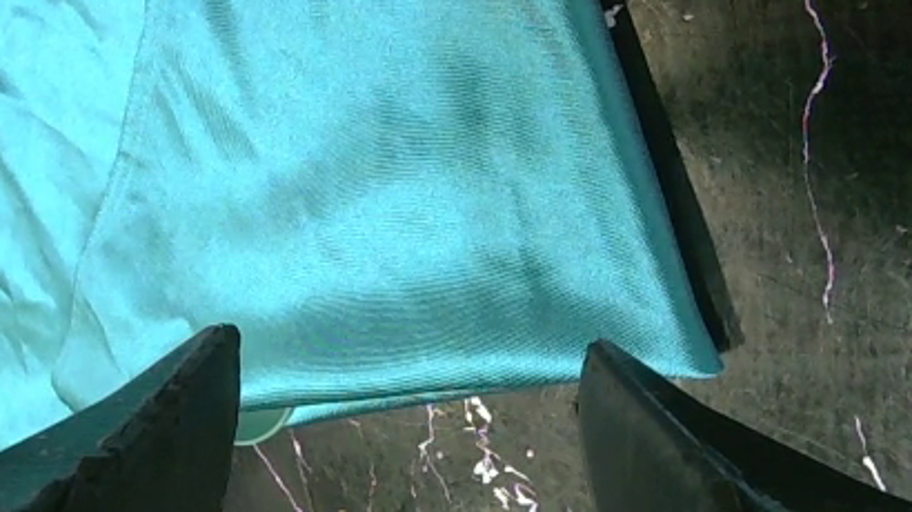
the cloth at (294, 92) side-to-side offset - Left by 2.9 cm
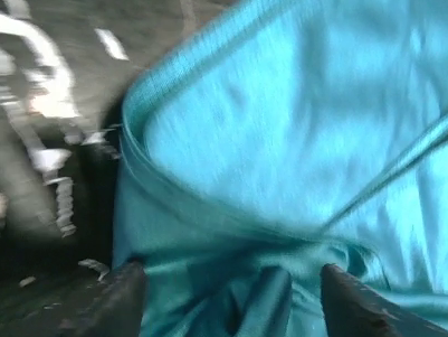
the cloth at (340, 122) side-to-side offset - Right by 4.4 cm
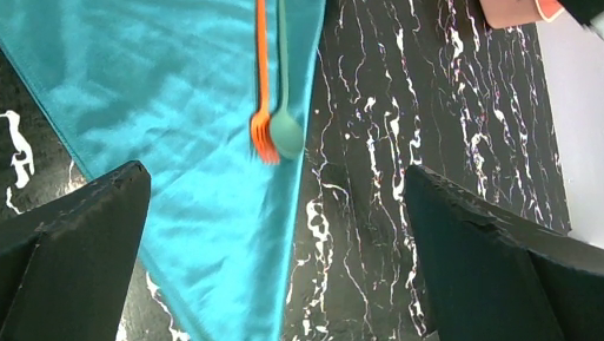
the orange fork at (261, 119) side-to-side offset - Left by 2.1 cm
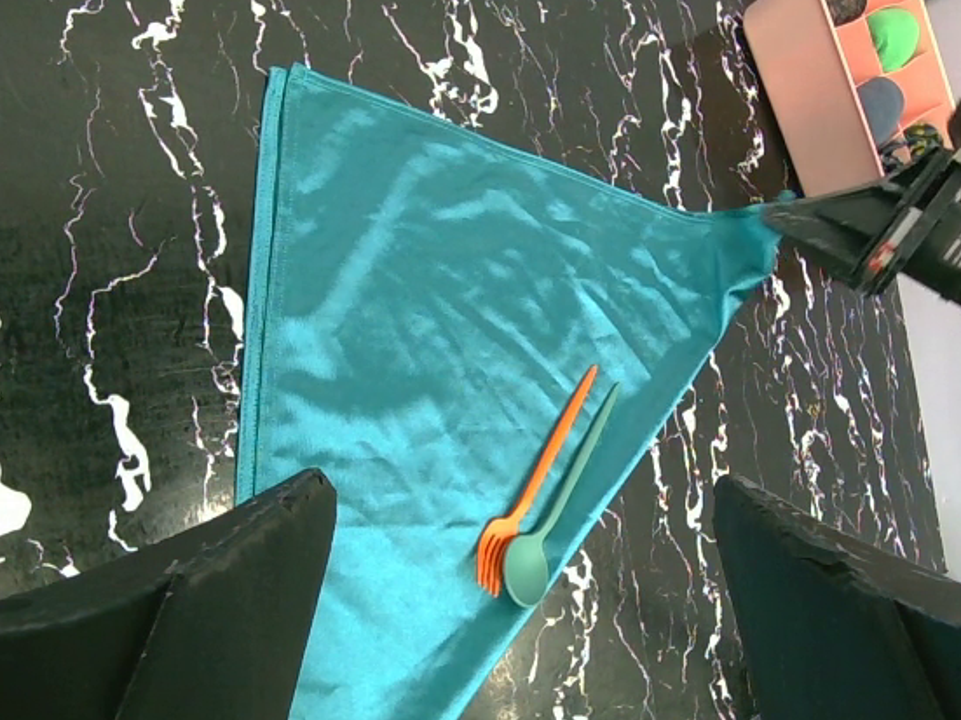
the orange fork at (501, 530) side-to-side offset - Left by 2.0 cm
